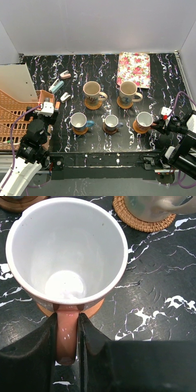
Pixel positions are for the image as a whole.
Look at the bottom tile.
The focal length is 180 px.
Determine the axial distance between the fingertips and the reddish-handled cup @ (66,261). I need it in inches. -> 2.0 inches.
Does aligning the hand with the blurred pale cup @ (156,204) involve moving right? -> Yes.
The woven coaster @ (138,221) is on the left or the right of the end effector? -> Right.
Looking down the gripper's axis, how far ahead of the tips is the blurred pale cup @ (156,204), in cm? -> 13.7 centimeters.
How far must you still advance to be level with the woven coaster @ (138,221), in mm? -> 159 millimeters.
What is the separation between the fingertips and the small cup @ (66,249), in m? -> 0.060 meters.
